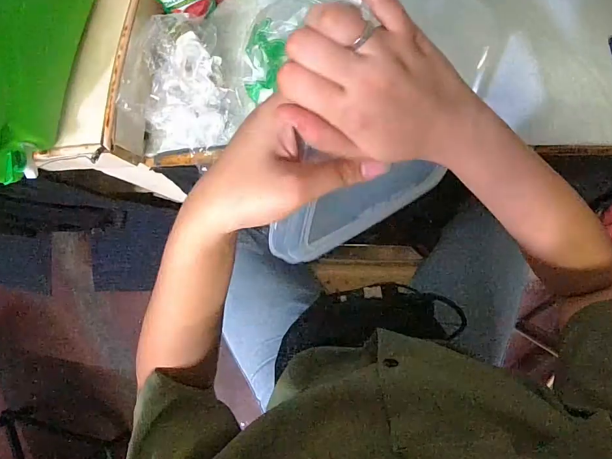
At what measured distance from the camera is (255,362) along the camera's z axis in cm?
59.0

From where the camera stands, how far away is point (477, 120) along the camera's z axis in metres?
0.227

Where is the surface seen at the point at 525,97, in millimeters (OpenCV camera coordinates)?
(338, -203, 529)

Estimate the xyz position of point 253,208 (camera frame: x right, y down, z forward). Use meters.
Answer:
(-0.031, -0.012, 0.234)

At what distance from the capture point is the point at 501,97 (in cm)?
53.5

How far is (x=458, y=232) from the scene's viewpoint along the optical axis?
65.6cm

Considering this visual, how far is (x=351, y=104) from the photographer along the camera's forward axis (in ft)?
0.654

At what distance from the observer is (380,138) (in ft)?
0.697

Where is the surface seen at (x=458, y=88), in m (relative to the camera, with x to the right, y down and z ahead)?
(0.091, -0.085, 0.219)

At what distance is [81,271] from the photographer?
4.323ft

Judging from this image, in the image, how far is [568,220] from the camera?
25.0 cm

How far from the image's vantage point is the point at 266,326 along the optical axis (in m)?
0.595
